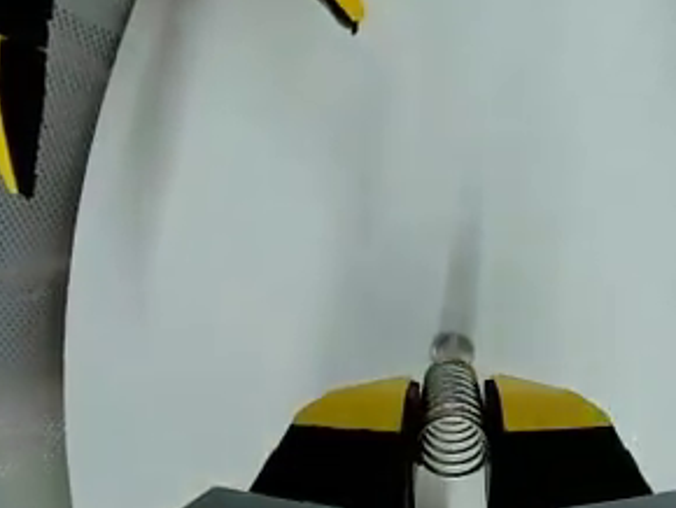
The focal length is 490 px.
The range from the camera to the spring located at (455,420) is 10.2cm.
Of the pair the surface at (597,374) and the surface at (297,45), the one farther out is the surface at (297,45).
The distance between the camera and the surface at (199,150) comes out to 22.2cm.
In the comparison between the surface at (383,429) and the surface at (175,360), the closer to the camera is the surface at (383,429).
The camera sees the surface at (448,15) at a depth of 19.9cm.
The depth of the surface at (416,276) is 19.7cm.
